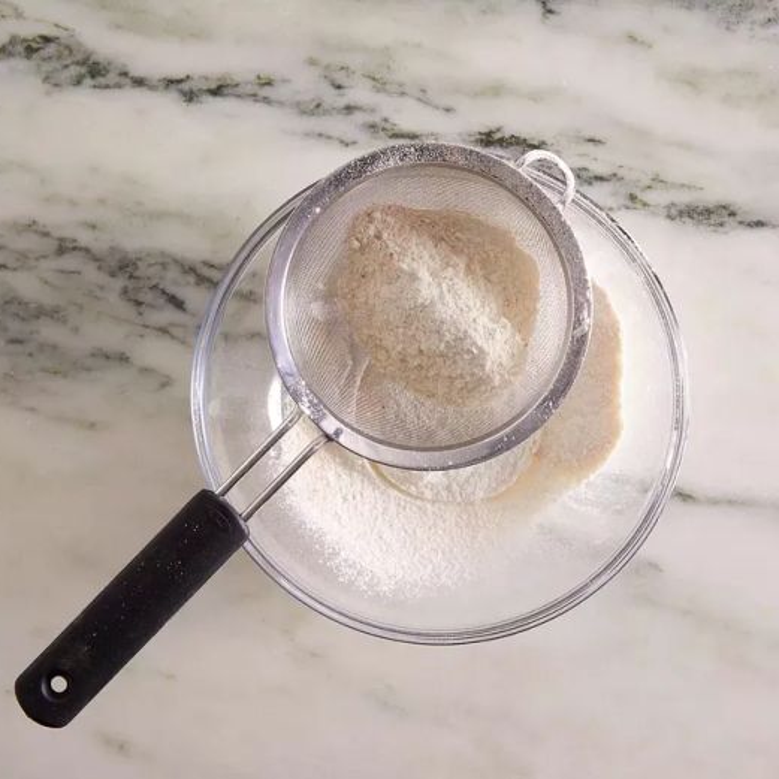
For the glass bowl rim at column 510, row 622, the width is 229 millimeters.
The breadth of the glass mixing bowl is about 224 millimeters.
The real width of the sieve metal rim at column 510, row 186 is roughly 145 millimeters.
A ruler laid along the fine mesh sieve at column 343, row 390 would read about 344 millimeters.
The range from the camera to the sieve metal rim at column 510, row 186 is 789 millimeters.
